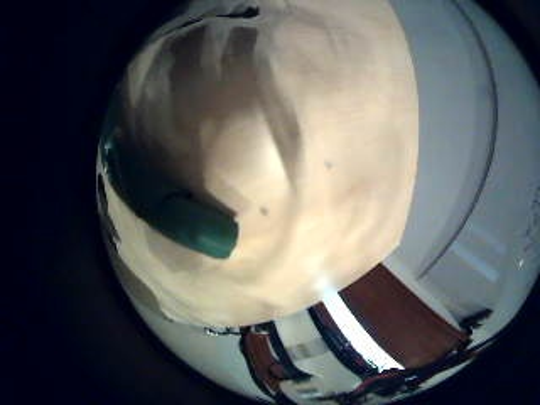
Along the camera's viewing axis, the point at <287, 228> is 10.1 centimetres out.
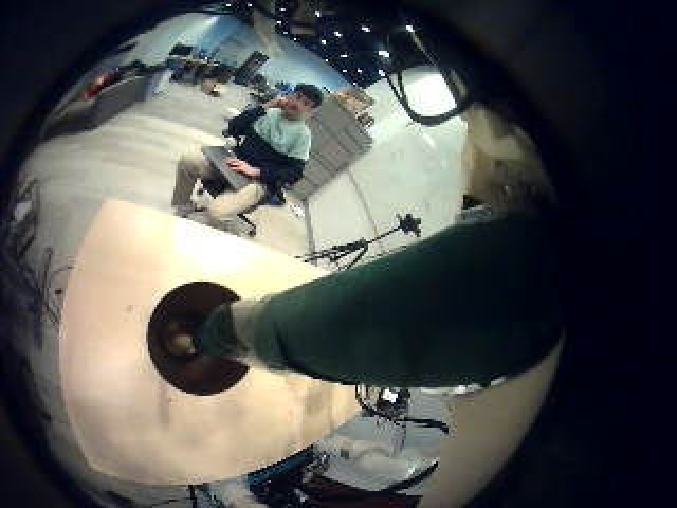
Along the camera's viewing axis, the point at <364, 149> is 139.2 centimetres out.
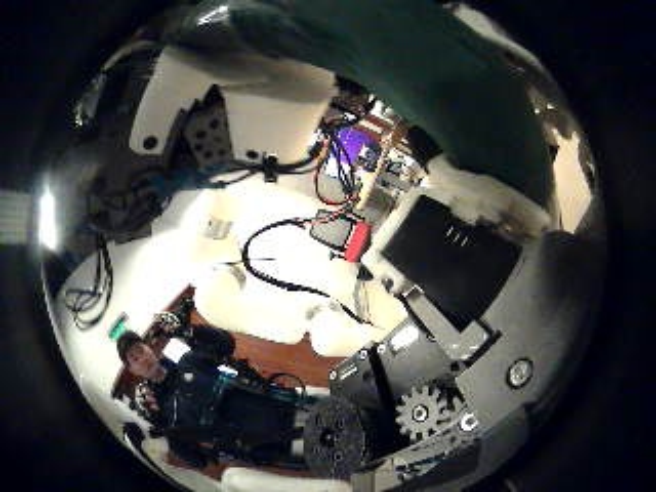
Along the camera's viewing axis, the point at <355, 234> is 177.7 centimetres out.
